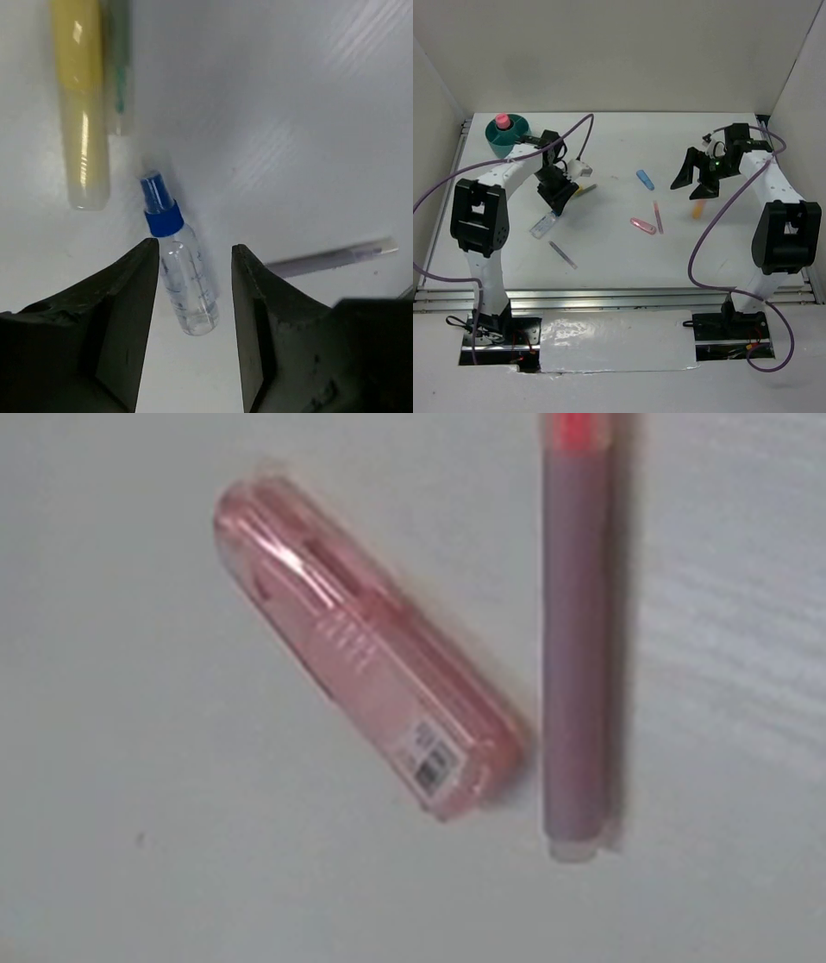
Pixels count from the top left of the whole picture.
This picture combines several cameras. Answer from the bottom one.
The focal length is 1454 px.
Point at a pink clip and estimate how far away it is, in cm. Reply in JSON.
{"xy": [367, 650], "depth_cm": 29.5}
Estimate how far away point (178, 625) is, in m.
0.35
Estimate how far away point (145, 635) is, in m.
0.36
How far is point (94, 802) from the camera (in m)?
0.41
